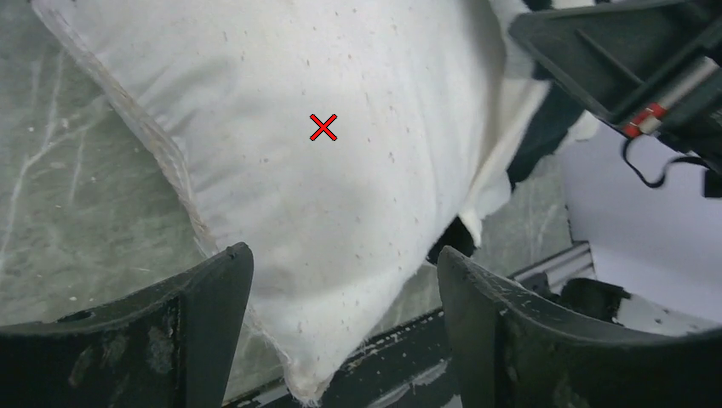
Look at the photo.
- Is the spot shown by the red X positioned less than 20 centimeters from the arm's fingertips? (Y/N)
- Y
